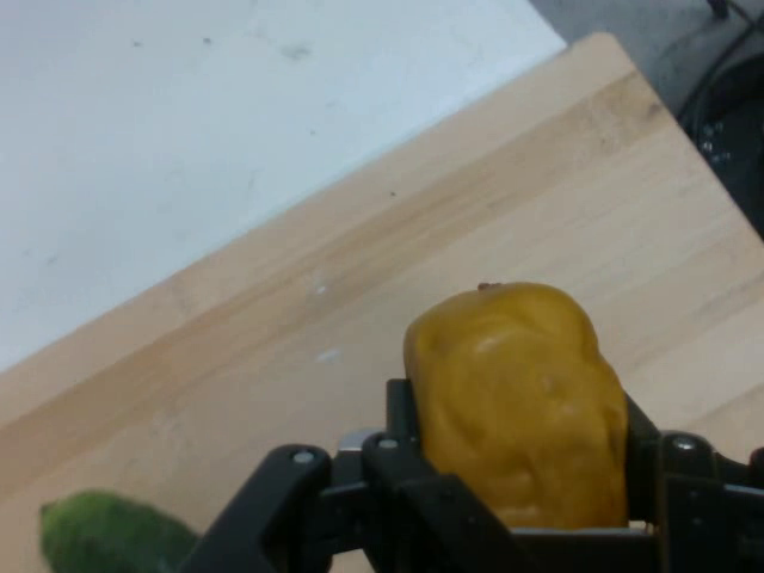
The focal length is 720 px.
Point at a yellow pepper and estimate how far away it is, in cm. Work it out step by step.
Position in the image: (521, 400)
Edge pixels: (418, 412), (624, 401)
Size in pixels = √((624 - 418)² + (412 - 401)²) = 206 px
Actual size ≈ 4.4 cm
Depth = focal length × actual size / size in pixels = 720 × 4.4 / 206 = 15.4 cm
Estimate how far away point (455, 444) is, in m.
0.148
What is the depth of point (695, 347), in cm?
26.2
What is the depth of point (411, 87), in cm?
30.2
